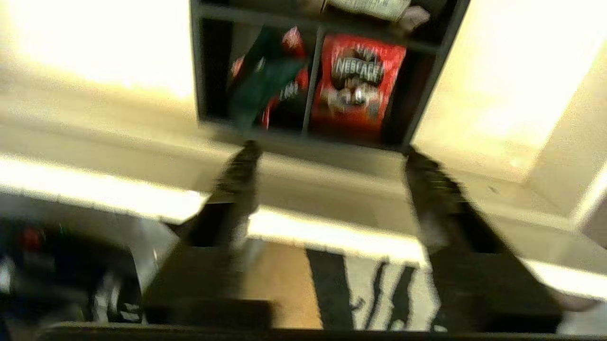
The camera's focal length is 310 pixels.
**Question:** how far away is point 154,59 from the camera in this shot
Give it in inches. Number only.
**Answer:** 10.0

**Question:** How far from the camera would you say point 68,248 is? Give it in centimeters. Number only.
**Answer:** 40.8

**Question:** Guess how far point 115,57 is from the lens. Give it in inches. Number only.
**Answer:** 10.0

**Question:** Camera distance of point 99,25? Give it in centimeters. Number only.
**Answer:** 24.5

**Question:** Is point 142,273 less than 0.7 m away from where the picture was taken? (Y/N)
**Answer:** Y

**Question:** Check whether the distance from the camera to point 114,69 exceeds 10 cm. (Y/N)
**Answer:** Y

